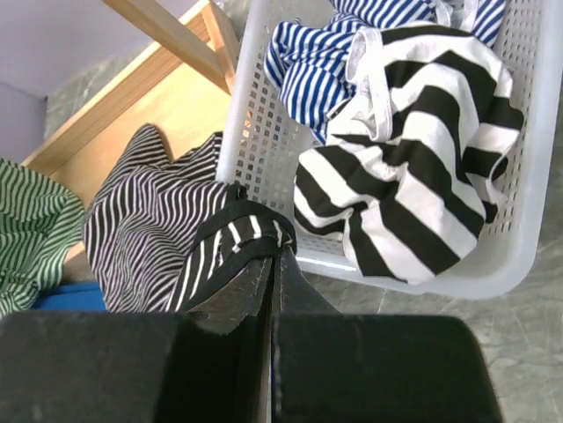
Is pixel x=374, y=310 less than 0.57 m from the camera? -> yes
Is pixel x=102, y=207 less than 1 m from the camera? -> yes
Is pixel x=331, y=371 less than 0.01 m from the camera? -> no
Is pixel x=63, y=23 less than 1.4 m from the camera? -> yes
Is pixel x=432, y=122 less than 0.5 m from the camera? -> yes
